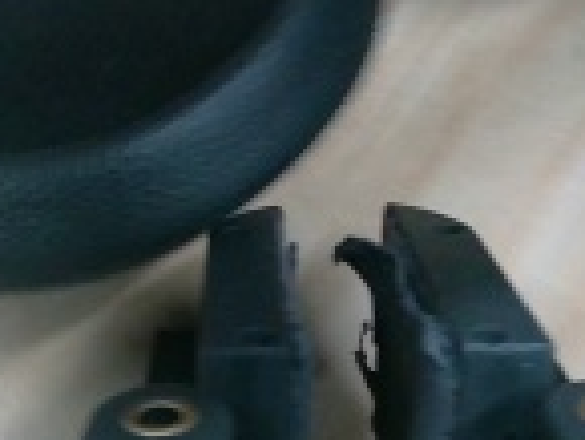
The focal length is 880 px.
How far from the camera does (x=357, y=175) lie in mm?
136

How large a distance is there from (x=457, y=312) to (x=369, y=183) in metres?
0.056

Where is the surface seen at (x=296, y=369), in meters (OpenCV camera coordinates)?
(0.000, 0.013, 0.076)

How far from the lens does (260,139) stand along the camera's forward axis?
0.099 m

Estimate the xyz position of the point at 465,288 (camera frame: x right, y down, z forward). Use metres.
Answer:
(0.017, 0.007, 0.086)

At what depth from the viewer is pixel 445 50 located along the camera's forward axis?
148 millimetres

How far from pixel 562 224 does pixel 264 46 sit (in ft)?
0.200

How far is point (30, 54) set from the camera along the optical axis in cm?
10.0

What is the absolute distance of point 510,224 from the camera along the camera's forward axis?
0.442ft

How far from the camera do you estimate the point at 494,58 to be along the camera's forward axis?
0.488 ft

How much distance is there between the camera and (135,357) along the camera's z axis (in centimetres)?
11.4

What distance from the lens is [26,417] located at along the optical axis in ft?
0.374

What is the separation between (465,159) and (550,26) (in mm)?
32

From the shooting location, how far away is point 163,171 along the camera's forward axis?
94mm

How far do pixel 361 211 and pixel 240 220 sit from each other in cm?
3.5

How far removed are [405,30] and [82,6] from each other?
63 mm

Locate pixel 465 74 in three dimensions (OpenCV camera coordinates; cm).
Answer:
(2.8, -2.3, 14.6)

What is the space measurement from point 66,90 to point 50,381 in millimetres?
41
